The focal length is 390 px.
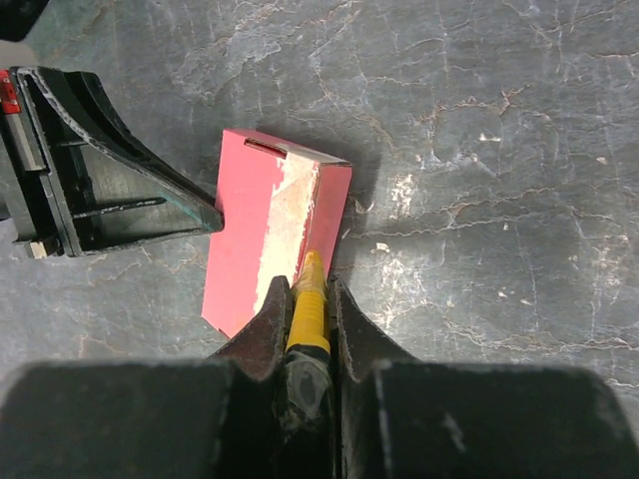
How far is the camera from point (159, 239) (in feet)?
0.76

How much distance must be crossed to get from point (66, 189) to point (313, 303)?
0.556 ft

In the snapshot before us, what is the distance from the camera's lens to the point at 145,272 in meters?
0.34

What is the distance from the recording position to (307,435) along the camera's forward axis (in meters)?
0.07

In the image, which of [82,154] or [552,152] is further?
[82,154]

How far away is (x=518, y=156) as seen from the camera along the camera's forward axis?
173mm

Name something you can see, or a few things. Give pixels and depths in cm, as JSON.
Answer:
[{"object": "yellow utility knife", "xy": [310, 290], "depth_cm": 12.4}]

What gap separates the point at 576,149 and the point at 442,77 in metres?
0.07

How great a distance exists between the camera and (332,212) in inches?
7.95

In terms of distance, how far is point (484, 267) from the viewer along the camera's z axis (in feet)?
0.62

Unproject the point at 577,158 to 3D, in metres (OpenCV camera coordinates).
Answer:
(0.109, -0.034, 0.162)

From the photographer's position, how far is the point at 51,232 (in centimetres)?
21.5

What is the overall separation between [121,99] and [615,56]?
319 millimetres

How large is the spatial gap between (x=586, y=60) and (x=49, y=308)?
21.12 inches

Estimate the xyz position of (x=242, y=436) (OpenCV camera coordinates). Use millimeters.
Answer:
(-10, 25, 49)

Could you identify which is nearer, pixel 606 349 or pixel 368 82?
pixel 606 349

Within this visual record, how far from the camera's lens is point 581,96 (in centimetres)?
15.7

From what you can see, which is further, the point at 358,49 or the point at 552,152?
the point at 358,49
